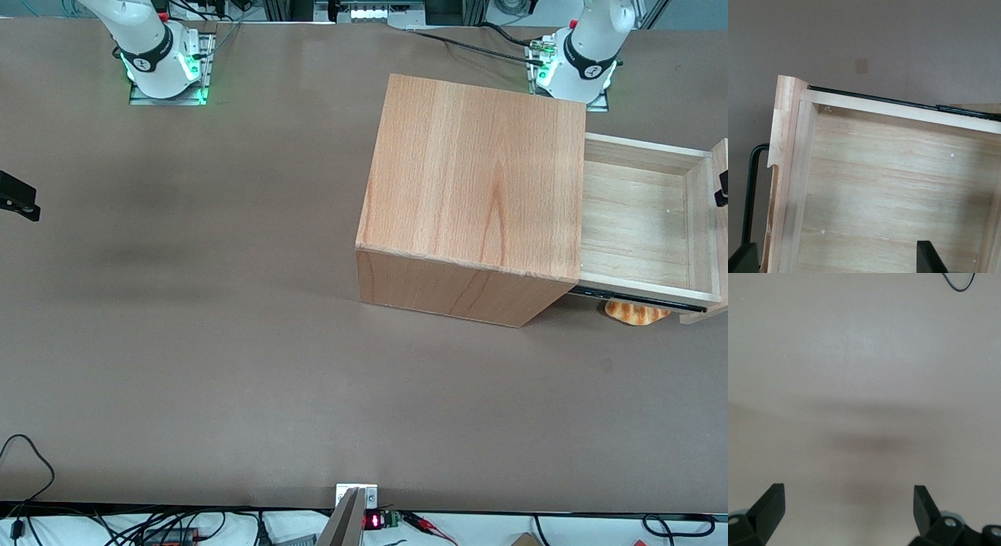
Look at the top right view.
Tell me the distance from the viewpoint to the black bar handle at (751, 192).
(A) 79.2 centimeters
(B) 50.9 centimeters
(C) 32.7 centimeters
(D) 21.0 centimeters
C
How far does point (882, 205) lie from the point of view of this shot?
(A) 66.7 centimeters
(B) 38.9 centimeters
B
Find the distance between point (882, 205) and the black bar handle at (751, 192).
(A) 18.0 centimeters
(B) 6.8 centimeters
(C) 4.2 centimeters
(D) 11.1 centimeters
A
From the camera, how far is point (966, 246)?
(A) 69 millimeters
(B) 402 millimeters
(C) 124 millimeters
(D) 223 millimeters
B
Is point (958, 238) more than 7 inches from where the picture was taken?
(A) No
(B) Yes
B
